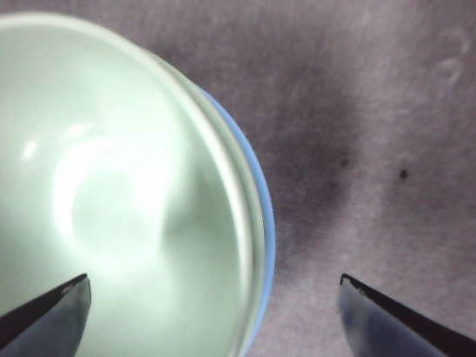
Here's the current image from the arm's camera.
Laterally, the pale green bowl @ [83, 159] lies away from the gripper tips by 2.4 inches left.
The TCP, moving up or down in the tool frame to center on the pale green bowl @ [83, 159], needs to go 1.1 inches up.
